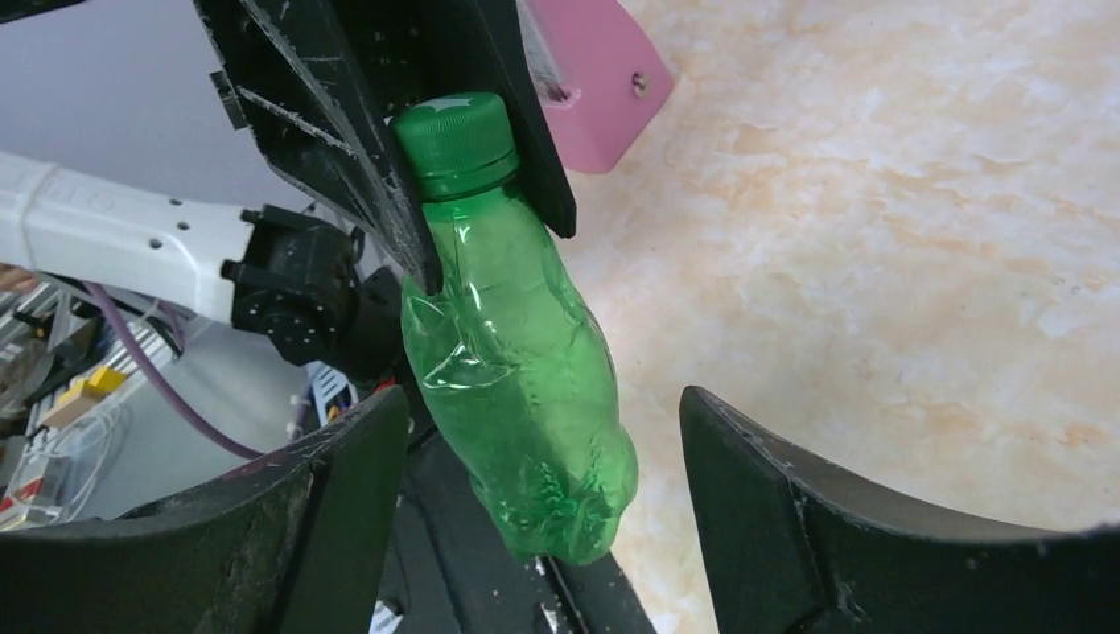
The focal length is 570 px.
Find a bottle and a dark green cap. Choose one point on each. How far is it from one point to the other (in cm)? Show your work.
Bottle: pixel (507, 350), depth ≈ 14.5 cm
Dark green cap: pixel (453, 131), depth ≈ 12.6 cm
Gap across the image ≈ 5.1 cm
Depth gap = 14.5 − 12.6 = 1.9 cm
Distance = √(gap across the image² + depth gap²) = √(5.1² + 1.9²) = 5.4 cm
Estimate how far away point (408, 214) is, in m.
0.129
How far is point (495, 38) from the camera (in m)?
0.135
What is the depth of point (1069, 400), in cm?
25.2
